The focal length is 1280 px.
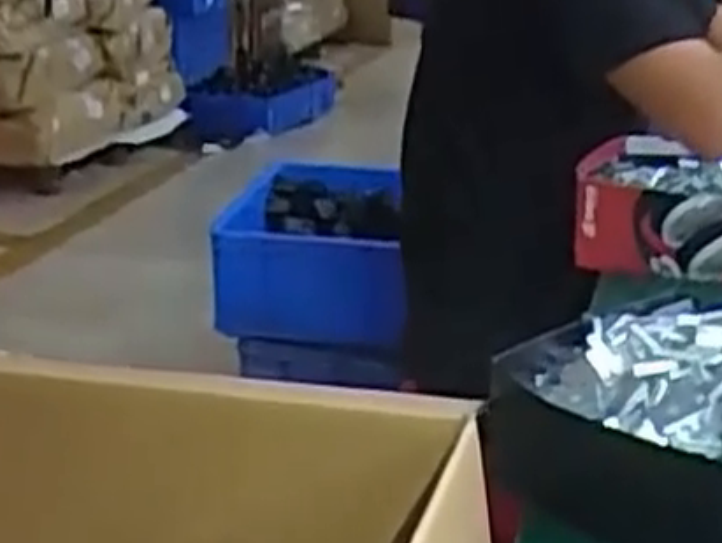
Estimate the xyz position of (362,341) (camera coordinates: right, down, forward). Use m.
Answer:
(0.003, 0.114, 2.090)

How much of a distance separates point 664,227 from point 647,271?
0.05 meters

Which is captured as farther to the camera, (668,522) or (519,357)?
(519,357)

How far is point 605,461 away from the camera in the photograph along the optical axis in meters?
0.71

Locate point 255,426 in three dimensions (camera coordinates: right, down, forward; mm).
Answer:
(-59, 87, 730)

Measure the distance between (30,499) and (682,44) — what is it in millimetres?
732

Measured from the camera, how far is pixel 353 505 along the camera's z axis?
73.6 cm

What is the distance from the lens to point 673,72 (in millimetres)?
1227

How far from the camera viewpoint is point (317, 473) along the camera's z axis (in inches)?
28.86

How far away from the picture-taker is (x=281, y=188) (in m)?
2.29

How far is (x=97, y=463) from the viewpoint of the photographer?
783 millimetres

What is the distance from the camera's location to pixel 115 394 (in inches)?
29.86

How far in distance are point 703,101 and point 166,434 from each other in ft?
2.44

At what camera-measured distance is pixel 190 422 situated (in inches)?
29.32

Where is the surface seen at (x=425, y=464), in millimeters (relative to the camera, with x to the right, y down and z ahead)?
(35, 105, 701)

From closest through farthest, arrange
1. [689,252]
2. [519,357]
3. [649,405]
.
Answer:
[649,405], [519,357], [689,252]

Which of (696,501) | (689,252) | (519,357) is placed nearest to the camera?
(696,501)

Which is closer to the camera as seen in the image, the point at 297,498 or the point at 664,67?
the point at 297,498

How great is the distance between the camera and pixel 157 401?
75.0 centimetres

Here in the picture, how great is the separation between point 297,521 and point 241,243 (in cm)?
130.2

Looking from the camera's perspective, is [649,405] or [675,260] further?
[675,260]

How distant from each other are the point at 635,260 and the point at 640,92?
0.19 metres

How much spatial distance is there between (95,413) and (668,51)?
68.5cm
